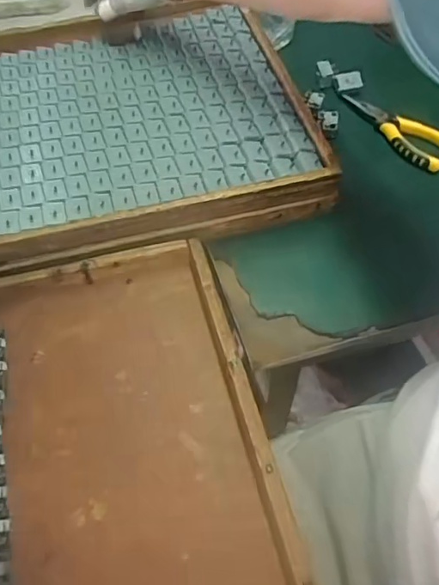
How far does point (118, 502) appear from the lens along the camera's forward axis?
1.375ft

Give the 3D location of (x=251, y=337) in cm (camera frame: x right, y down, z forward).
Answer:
(2.8, 4.1, 50.4)

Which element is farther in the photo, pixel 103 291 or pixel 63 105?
pixel 63 105

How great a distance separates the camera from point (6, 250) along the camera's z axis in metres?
0.48

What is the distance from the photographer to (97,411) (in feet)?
1.50

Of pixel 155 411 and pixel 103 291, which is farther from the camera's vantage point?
pixel 103 291

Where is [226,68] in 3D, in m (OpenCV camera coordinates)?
(0.007, -0.272, 0.614)

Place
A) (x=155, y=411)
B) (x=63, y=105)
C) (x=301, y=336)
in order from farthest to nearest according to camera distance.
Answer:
(x=63, y=105) > (x=301, y=336) > (x=155, y=411)

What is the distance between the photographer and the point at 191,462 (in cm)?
43.7

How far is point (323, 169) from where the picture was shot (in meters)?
0.52

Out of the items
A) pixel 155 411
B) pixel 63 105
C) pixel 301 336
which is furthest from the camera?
pixel 63 105

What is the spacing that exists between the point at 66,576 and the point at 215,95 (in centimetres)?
48.9

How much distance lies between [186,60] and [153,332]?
0.34m

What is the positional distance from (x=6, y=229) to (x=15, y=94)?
0.21 meters

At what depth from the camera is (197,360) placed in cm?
48.5

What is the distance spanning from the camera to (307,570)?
0.38 meters

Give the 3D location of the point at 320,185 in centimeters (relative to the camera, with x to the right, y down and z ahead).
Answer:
(9.9, -10.9, 52.8)

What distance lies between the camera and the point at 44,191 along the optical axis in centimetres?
50.7

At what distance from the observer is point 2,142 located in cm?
54.2

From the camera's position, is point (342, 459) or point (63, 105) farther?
point (63, 105)

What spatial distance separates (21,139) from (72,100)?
0.263 ft

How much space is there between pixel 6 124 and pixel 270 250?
0.33 meters

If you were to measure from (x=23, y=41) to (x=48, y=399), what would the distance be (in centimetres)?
48.7
